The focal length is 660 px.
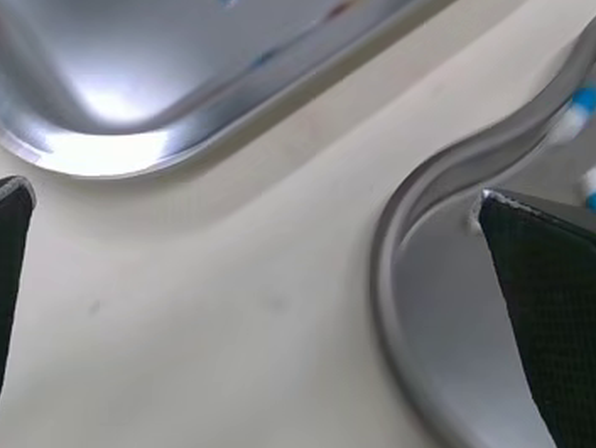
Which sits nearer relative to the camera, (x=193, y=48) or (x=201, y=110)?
(x=201, y=110)

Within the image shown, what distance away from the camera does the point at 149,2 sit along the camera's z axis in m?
0.228

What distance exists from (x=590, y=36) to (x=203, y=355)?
0.476 feet

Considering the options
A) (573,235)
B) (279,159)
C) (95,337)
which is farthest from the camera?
(279,159)

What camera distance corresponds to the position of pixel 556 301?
0.288 ft

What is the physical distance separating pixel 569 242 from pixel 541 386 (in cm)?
2.1

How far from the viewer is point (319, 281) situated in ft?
0.625

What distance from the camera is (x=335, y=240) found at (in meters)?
0.196

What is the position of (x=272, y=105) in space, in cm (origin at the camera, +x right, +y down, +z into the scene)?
(-0.8, -3.5, 19.2)

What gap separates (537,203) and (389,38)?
143 millimetres

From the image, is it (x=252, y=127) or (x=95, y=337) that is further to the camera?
(x=252, y=127)

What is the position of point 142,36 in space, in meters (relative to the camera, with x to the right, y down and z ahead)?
(-0.055, -0.066, 0.222)

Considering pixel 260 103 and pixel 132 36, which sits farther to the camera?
pixel 132 36

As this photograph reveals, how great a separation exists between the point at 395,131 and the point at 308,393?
0.086 metres

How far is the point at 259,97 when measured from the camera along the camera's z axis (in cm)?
18.9

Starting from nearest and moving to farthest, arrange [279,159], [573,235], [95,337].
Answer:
[573,235] < [95,337] < [279,159]

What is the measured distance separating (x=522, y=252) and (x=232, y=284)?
106 mm

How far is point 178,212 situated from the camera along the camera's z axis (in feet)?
0.642

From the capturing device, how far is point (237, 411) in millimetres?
174

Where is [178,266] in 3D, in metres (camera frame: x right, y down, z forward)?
(-0.035, 0.012, 0.189)

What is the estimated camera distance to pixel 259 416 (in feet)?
0.572

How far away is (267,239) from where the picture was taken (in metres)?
0.194

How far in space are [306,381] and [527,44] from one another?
0.446ft
